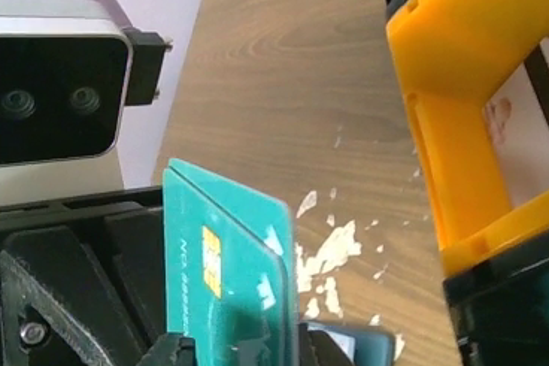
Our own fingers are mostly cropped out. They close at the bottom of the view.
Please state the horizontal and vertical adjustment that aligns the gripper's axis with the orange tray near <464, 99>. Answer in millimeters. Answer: Right by 109 millimeters, then down by 28 millimeters.
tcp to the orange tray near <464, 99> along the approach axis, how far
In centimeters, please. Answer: About 20.0 centimeters.
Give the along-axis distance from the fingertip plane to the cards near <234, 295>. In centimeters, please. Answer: About 0.6 centimeters.
